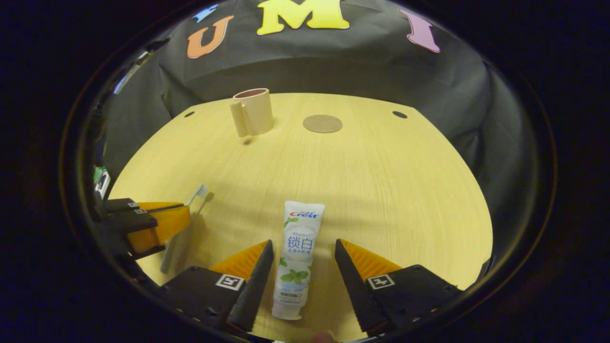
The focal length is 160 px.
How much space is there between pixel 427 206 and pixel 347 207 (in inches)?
5.44

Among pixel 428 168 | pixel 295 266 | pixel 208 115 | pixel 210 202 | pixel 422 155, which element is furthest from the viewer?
pixel 208 115

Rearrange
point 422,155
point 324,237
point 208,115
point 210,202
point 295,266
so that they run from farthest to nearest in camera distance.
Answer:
point 208,115, point 422,155, point 210,202, point 324,237, point 295,266

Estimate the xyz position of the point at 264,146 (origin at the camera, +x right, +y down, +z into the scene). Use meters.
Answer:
(-0.077, -0.061, 0.273)

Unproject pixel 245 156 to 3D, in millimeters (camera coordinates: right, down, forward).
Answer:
(-110, -41, 257)

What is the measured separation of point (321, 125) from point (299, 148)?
0.337 ft

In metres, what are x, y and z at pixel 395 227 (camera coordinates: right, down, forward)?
(0.115, 0.075, 0.161)

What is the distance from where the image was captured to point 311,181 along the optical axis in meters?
0.215

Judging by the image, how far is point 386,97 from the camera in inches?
18.41

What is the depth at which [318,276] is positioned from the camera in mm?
126

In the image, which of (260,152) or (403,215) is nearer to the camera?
(403,215)

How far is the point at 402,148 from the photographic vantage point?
0.900 ft

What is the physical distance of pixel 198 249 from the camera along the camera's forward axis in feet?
0.450

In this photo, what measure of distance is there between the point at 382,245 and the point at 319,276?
0.275 feet

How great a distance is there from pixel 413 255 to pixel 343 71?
1.997 feet

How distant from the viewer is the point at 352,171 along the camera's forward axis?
22.8 centimetres

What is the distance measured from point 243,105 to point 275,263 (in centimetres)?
29.1

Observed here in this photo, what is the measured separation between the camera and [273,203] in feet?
0.627

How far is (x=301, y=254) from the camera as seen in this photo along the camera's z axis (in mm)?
121

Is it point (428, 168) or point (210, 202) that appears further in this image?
point (428, 168)

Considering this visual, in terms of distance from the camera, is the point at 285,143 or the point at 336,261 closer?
the point at 336,261

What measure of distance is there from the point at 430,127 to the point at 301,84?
1.639 ft

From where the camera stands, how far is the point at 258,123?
0.932 feet
